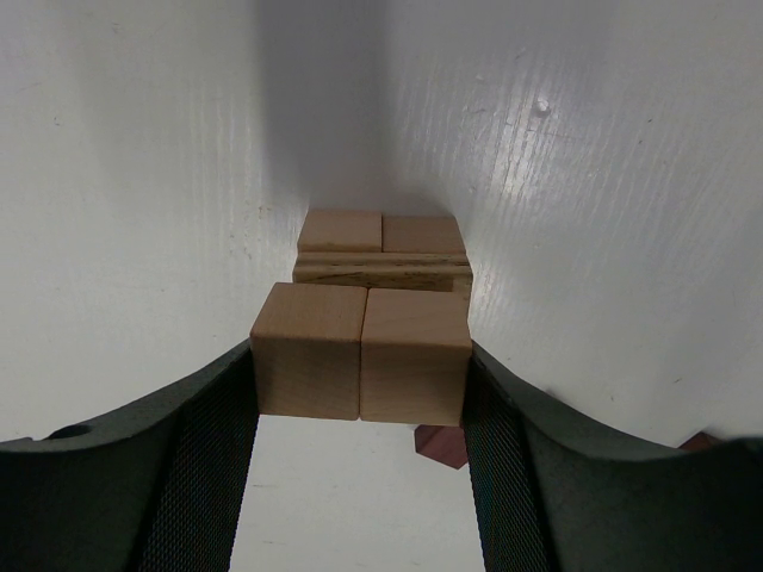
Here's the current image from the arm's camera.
**Hey, how wide's the tan block located at (308, 327) (m)?**
Best guess: 0.029 m.

**How far does the camera sit from the reddish block located at (441, 443) (m)?**
0.243 m from the camera.

**How far would I have to move to get from the reddish block located at (441, 443) to the tan block located at (308, 327) in a straight line (m)?**
Somewhere around 0.143 m.

